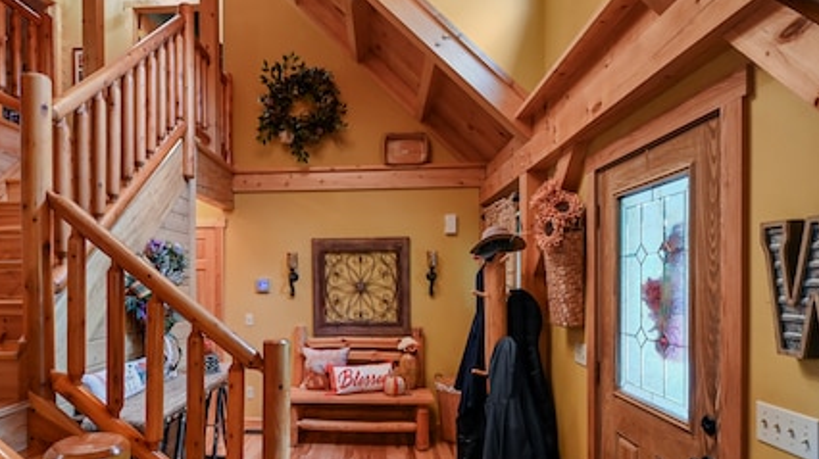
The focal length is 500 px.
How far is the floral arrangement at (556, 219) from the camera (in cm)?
262.2
